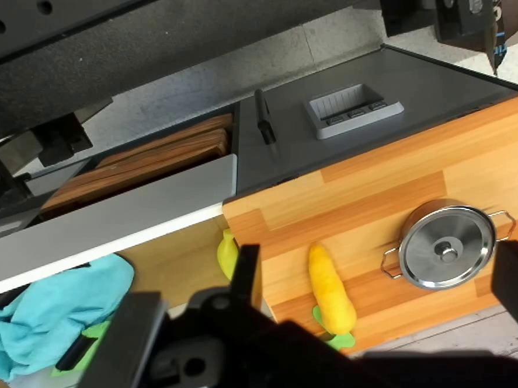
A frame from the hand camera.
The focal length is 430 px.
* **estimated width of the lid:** 3.9 in
